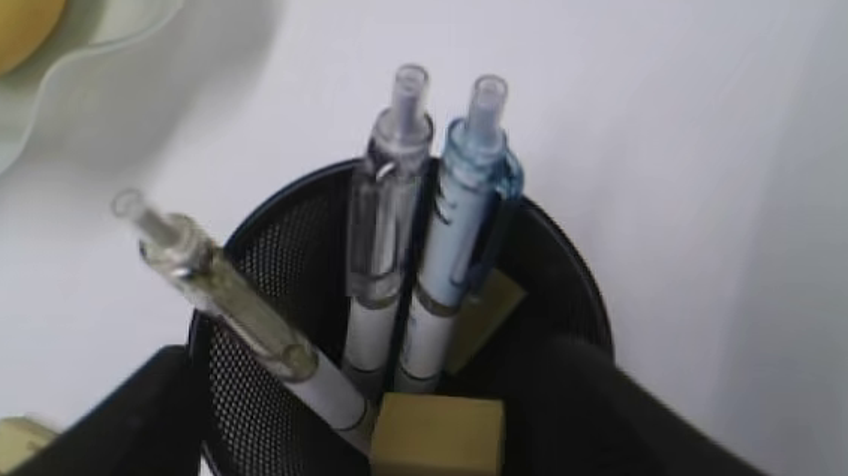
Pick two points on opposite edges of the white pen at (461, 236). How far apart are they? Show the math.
Real size ≈ 1.5 cm
Opposite edges: (429, 230), (499, 245)
Size in the image = √((499 − 429)² + (245 − 230)²) = 72 px
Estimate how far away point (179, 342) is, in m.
0.24
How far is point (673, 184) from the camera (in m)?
0.22
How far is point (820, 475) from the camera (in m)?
0.20
